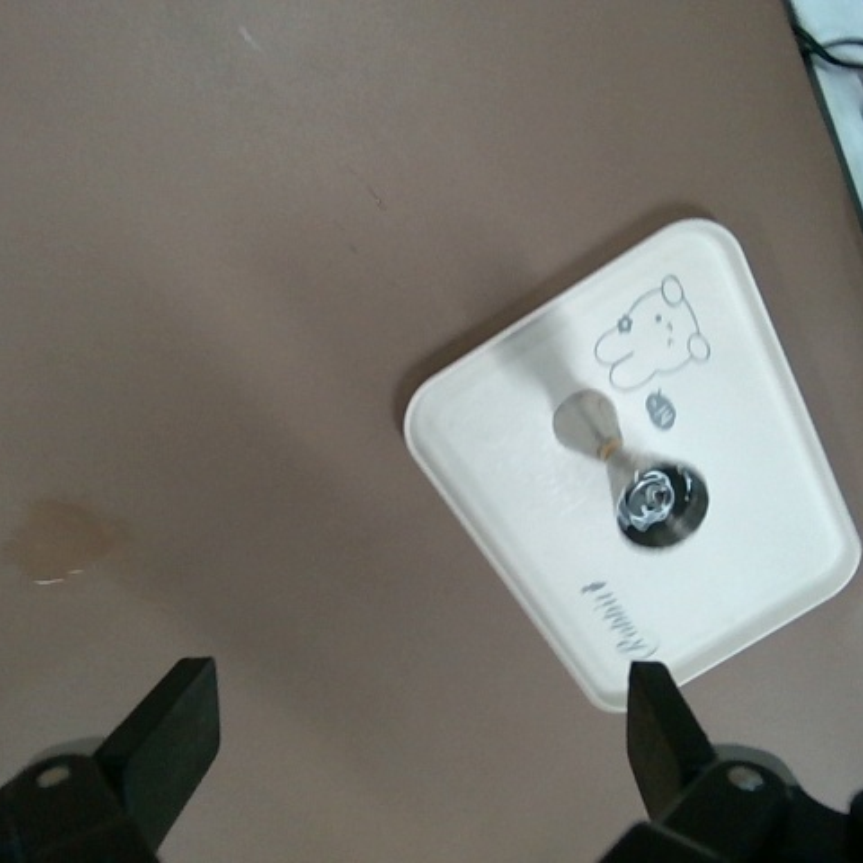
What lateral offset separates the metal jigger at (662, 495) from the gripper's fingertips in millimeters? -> right: 103 mm
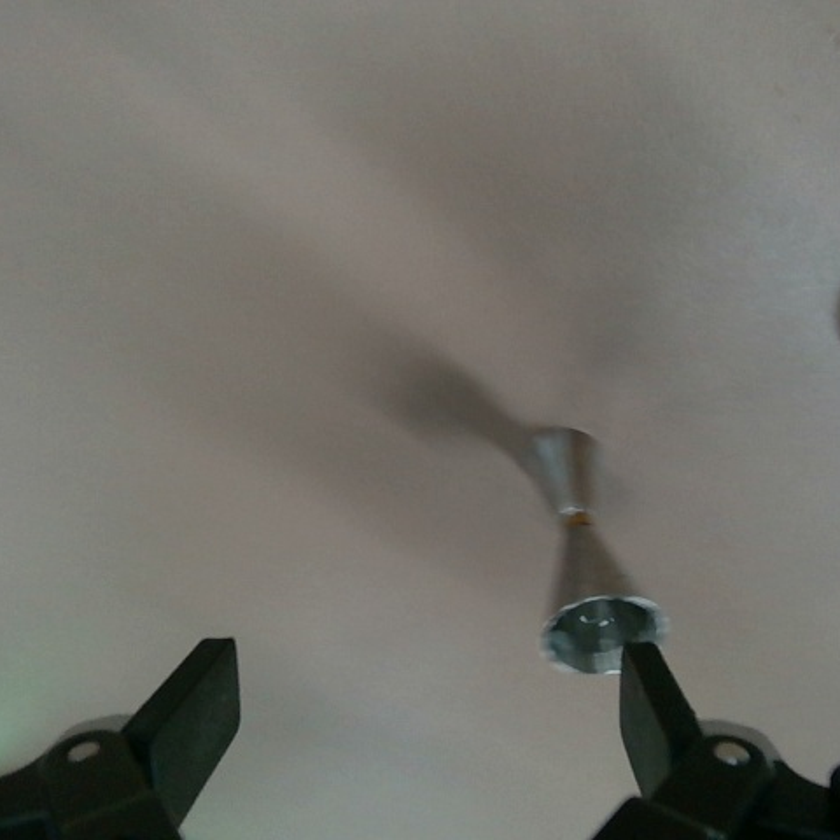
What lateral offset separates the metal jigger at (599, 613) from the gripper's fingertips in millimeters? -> right: 63 mm
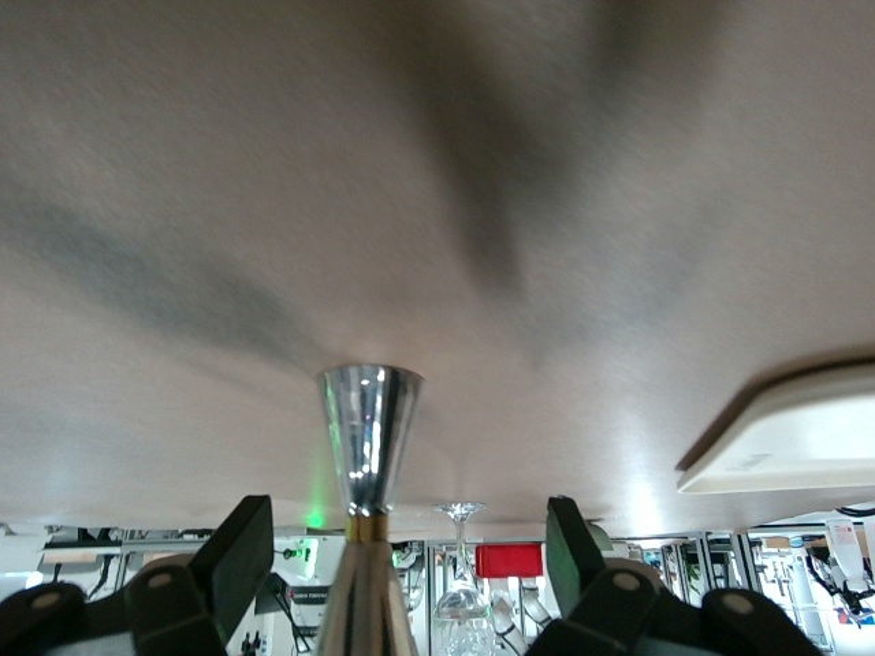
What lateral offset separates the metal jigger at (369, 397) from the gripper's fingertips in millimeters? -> left: 14 mm
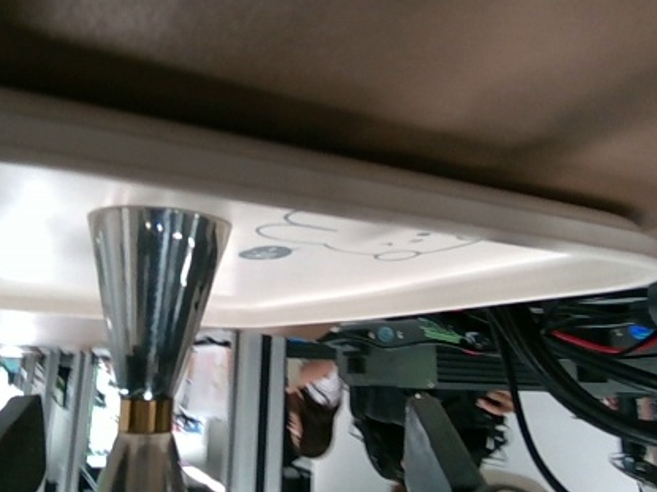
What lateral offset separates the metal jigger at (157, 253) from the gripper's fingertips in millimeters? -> left: 17 mm
